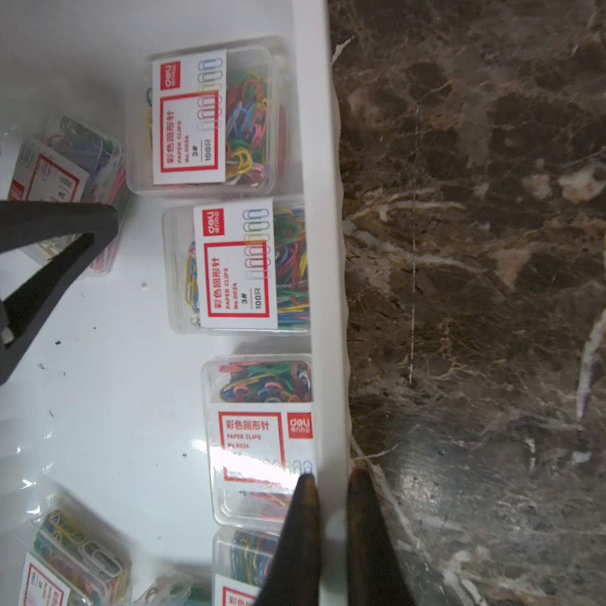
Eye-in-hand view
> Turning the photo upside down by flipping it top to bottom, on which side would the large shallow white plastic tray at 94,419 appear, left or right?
Left.
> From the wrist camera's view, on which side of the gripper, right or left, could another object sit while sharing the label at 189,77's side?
Left.
